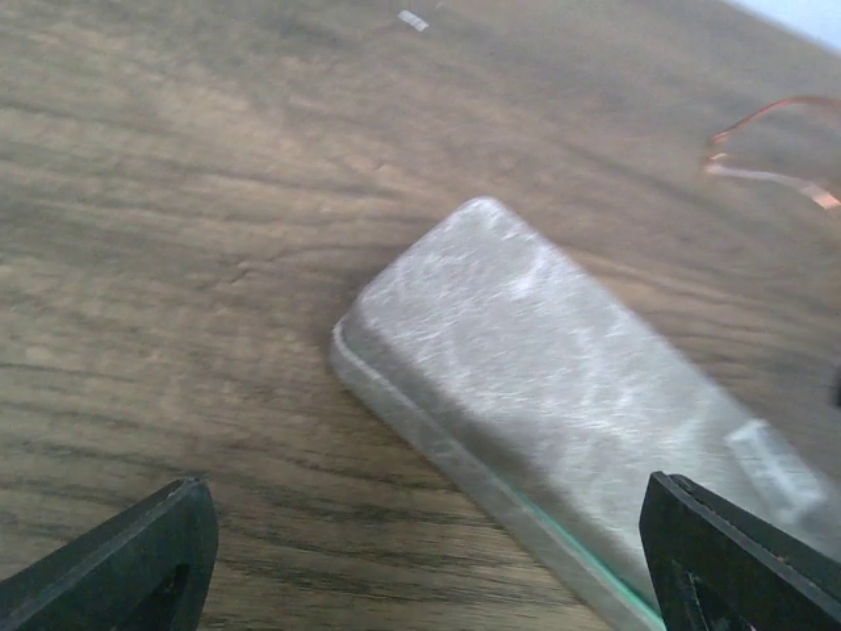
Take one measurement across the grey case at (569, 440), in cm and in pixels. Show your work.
Real span ~ 7.3 cm
Edge pixels: (498, 521), (662, 338)
Apparent span = sqrt((662 - 498)**2 + (521 - 338)**2) = 246 px
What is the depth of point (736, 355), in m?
0.22
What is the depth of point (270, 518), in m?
0.13
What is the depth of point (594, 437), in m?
0.13
